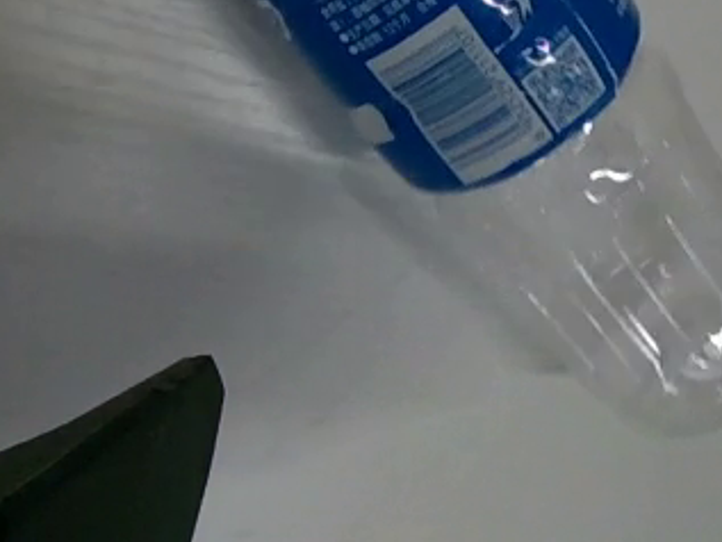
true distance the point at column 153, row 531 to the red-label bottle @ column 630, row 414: no red-label bottle in view
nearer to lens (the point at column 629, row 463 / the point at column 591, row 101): the point at column 591, row 101
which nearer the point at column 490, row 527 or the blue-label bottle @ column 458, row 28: the blue-label bottle @ column 458, row 28
